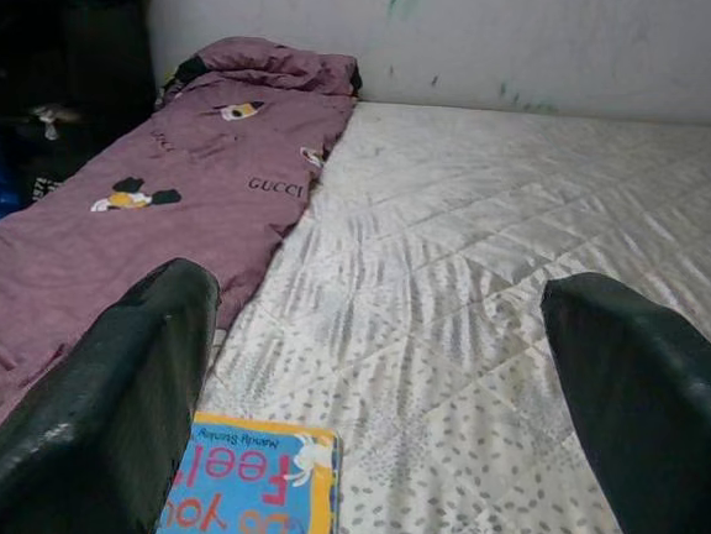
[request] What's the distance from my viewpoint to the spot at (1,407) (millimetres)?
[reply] around 386 millimetres
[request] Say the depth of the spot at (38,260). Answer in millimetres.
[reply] around 627 millimetres
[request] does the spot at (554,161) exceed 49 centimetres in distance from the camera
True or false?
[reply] true
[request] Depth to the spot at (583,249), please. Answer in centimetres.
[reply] around 74.8 centimetres
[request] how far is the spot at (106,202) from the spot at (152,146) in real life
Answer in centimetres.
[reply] around 21.6 centimetres
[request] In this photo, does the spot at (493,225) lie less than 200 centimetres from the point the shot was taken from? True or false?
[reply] true
